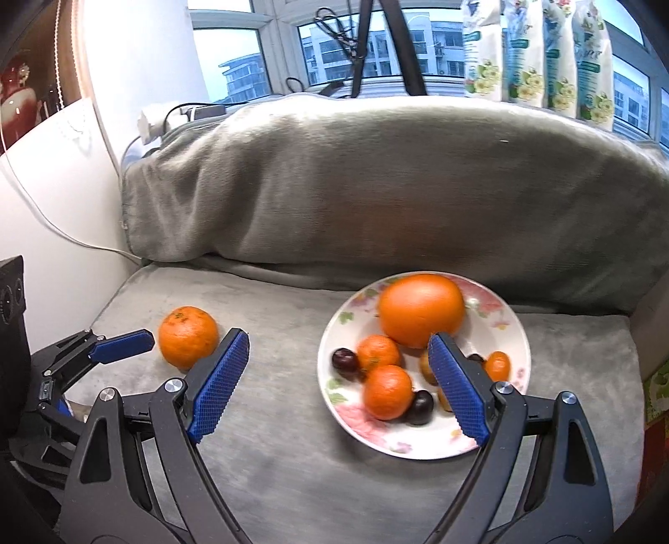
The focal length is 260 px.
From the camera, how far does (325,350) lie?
212 millimetres

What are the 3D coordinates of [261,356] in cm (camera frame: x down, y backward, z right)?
(9.4, -24.7, -7.8)

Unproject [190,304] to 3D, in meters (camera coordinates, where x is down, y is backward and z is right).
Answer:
(0.056, -0.323, -0.210)

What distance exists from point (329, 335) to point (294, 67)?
101.8 centimetres

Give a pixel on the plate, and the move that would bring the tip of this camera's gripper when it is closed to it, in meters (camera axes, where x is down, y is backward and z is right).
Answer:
(466, 443), offset (0.086, 0.001, 0.087)

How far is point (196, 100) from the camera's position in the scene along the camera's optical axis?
0.481m

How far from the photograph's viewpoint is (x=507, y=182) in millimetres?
160

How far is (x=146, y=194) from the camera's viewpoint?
1.112ft

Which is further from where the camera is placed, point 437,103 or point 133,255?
point 133,255

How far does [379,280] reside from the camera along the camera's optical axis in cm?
25.7

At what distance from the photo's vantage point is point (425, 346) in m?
0.199

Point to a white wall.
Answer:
(54, 201)

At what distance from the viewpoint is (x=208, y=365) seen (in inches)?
3.26

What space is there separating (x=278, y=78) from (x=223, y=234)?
0.840 meters

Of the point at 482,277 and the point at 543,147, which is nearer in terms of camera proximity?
the point at 543,147

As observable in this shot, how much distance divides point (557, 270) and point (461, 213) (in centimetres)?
12.3

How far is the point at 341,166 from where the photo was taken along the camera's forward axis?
0.646 feet

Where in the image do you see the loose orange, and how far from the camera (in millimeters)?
(188, 337), 223 millimeters

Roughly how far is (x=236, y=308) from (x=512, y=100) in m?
0.472

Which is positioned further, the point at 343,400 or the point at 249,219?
the point at 249,219

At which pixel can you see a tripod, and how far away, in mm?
(361, 46), 205 mm
